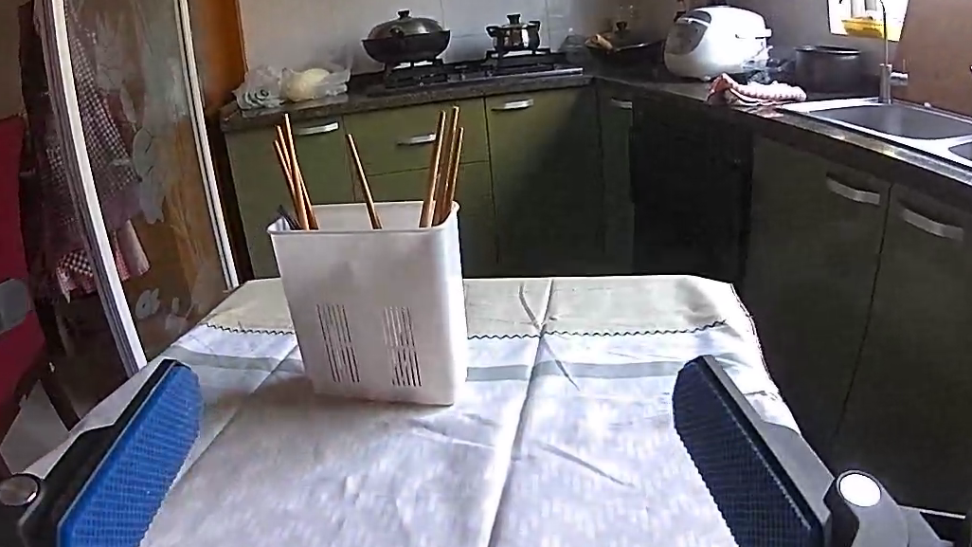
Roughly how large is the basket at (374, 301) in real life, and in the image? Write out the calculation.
True size ≈ 16.2 cm
Opposite edges: (362, 205), (376, 398)
Size in the image = √((376 − 362)² + (398 − 205)²) = 194 px
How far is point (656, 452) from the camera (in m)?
0.368
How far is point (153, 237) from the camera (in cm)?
123.7
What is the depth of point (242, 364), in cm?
55.1
